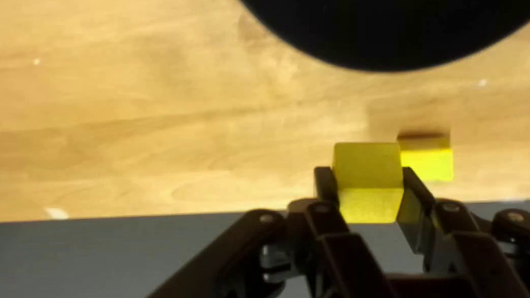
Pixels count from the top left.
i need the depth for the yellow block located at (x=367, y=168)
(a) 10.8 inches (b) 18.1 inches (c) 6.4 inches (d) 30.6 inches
c
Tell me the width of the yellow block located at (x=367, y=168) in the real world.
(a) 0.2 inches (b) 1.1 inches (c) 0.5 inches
b
